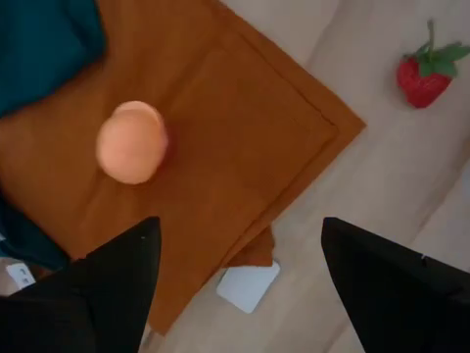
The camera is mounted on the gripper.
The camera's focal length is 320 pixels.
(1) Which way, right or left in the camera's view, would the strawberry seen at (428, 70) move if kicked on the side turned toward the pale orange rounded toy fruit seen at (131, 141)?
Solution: right
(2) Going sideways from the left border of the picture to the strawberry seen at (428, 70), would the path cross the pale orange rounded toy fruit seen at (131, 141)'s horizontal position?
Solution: yes
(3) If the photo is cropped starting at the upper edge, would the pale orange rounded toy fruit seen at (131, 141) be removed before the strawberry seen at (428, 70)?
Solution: no
